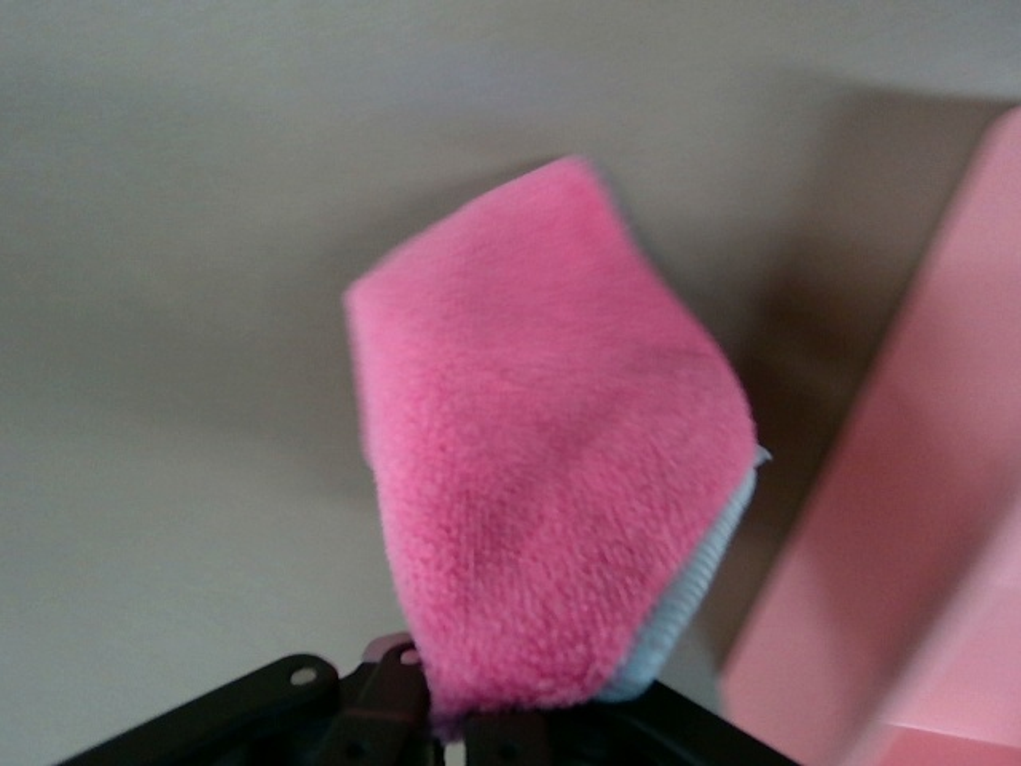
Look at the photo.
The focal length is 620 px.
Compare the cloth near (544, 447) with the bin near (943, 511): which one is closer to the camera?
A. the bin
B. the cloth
B
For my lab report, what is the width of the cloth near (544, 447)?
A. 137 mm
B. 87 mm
B
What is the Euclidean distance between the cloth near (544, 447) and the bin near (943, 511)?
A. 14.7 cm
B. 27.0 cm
A
